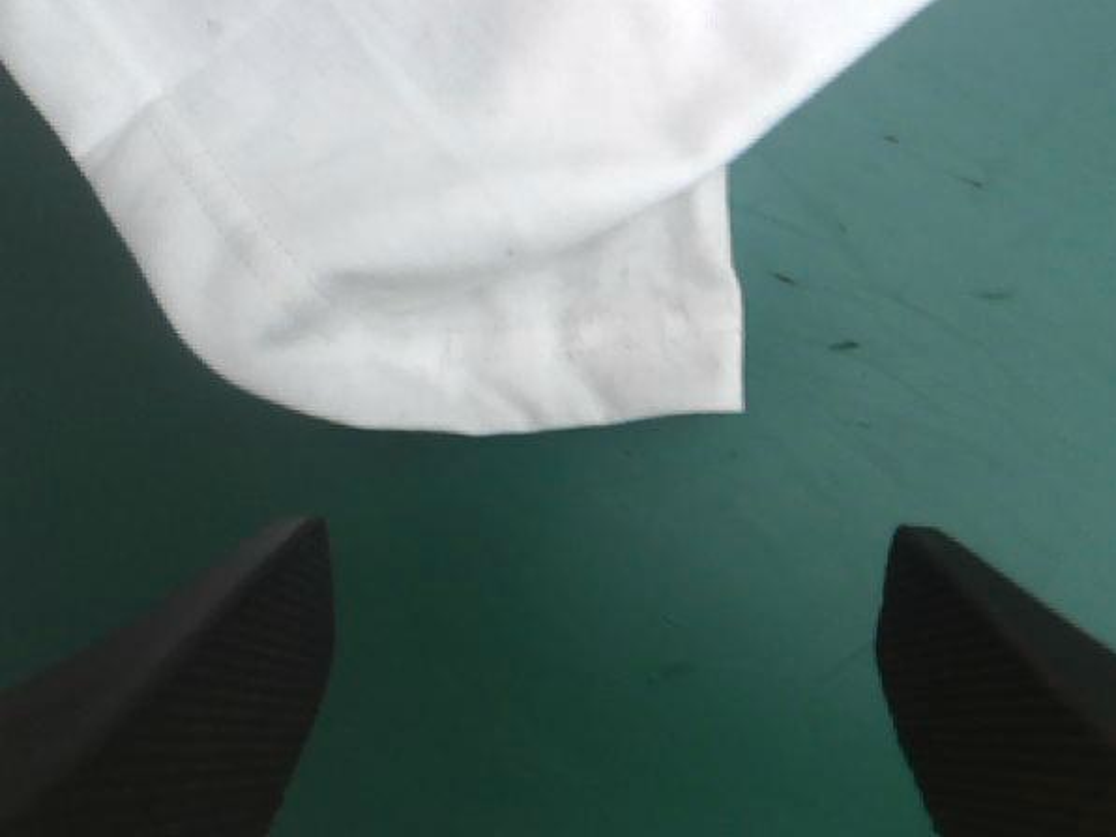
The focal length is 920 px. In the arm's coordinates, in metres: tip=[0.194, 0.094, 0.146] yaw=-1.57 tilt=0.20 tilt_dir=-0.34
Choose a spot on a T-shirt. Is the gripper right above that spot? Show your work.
T-shirt: at (431, 165)
Going straight down, the gripper lands at: (581, 443)
Error right in the picture ~ -0.028 m
Error up in the picture ~ 0.055 m
Picture right, in the arm's axes = (cos(yaw), sin(yaw)) = (cos(-1.57), sin(-1.57)) = (0.001, -1.000)
Picture up, in the arm's axes = (-sin(yaw), cos(yaw)) = (1.000, 0.001)
Move = error right * picture right + error up * picture up = -0.028 * (0.001, -1.000) + 0.055 * (1.000, 0.001) = (0.055, 0.028) m
Target = tip + move = (0.194, 0.094) + (0.055, 0.028) = (0.249, 0.122) m
Length of the move = sqrt(0.055**2 + 0.028**2) = 0.062 m
Lined up (within 0.02 m)? 0.062 >= 0.02, so no
